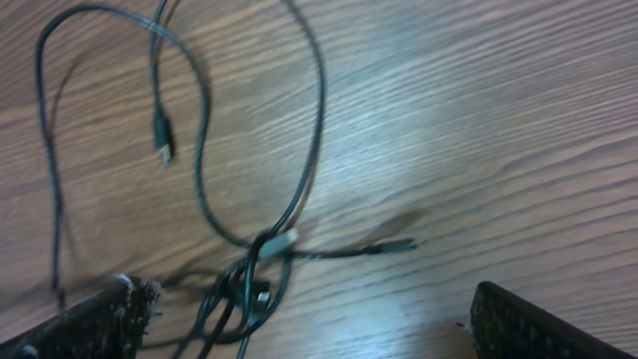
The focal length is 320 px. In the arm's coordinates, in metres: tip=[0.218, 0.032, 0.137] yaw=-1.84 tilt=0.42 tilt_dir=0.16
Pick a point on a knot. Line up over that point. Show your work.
Knot: pixel (250, 263)
Where the gripper would land: (353, 216)
Gap right in the picture ≈ -0.080 m
Gap up in the picture ≈ -0.041 m
Picture right, in the arm's axes = (cos(yaw), sin(yaw)) = (cos(-1.84), sin(-1.84)) = (-0.266, -0.964)
Picture up, in the arm's axes = (-sin(yaw), cos(yaw)) = (0.964, -0.266)
Move = gap right × picture right + gap up × picture up = -0.080 × (-0.266, -0.964) + (-0.041) × (0.964, -0.266) = (-0.018, 0.088) m
Goal = tip + move = (0.218, 0.032) + (-0.018, 0.088) = (0.200, 0.120) m
Length of the move = √((-0.018)² + 0.088²) = 0.090 m
Lined up before moving (within 0.02 m)? 0.090 ≥ 0.02, so no
